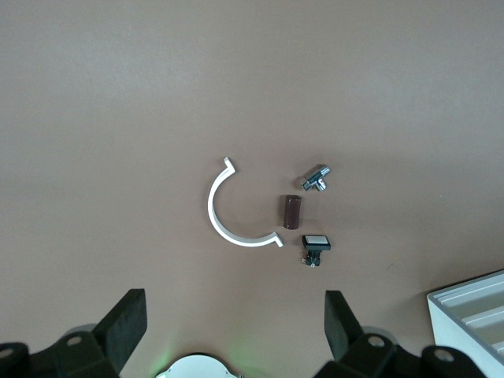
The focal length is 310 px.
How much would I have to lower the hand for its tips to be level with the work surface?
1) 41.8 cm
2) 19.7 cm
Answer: 1) 41.8 cm
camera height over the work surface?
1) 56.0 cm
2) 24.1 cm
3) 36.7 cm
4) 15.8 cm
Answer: 1) 56.0 cm
